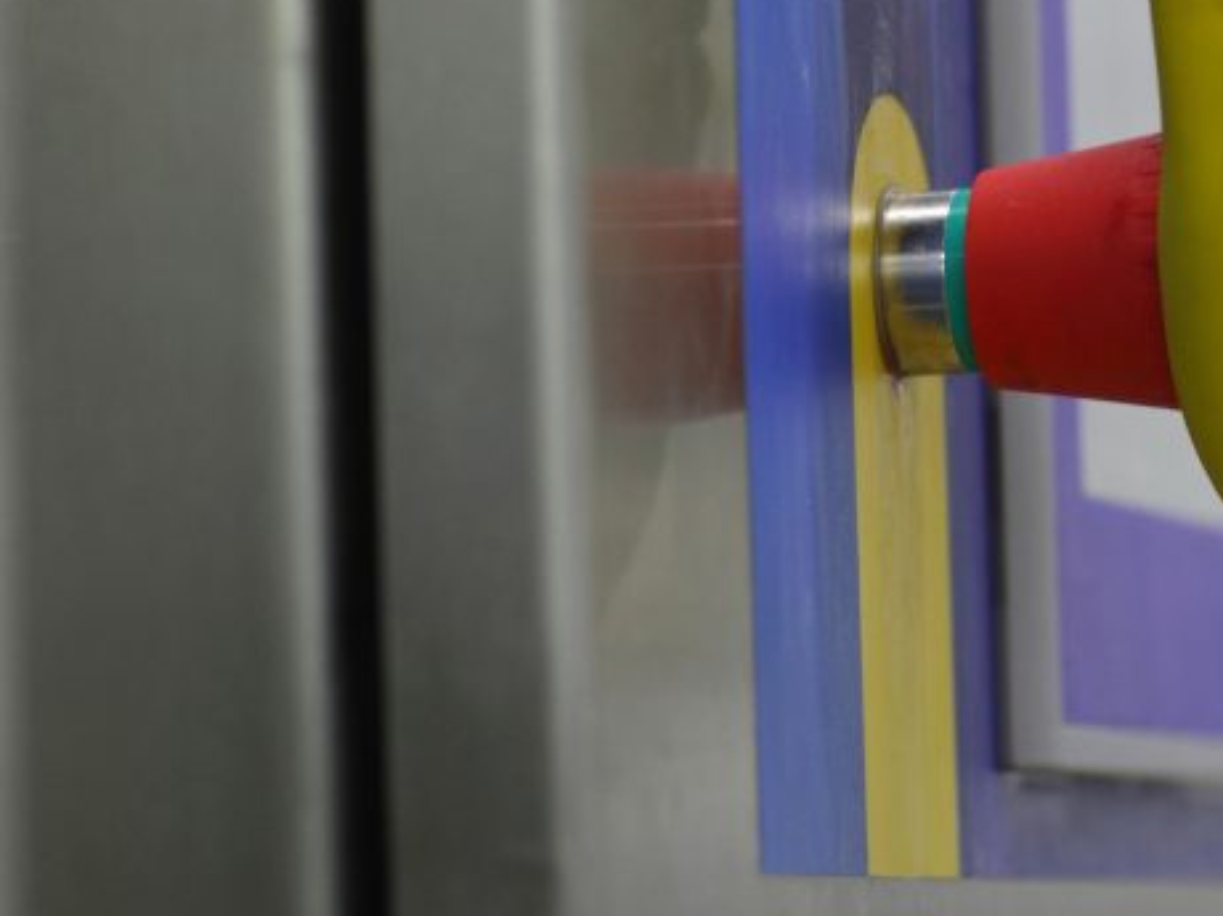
Input: distance from the teal ring on button at pixel x=956, y=277 to the yellow label on panel at pixel x=900, y=545? [cm] A rough figure will do.
Output: The 3D distance between the teal ring on button at pixel x=956, y=277 and the yellow label on panel at pixel x=900, y=545 comes to 5 centimetres.
Input: What size is the teal ring on button at pixel x=956, y=277 along its longest edge? [cm] A rough figure will do.
Output: Taking its longest dimension, the teal ring on button at pixel x=956, y=277 measures about 3 centimetres.
Input: From end to end, how long is the yellow label on panel at pixel x=900, y=545? [cm] A rough figure will do.
Output: The longest measurement of the yellow label on panel at pixel x=900, y=545 is around 12 centimetres.
Input: Can you tell how far the purple panel insert at pixel x=1126, y=561 is from the camera? [cm] A rough figure will do.
Output: The purple panel insert at pixel x=1126, y=561 sits 98 centimetres from the camera.
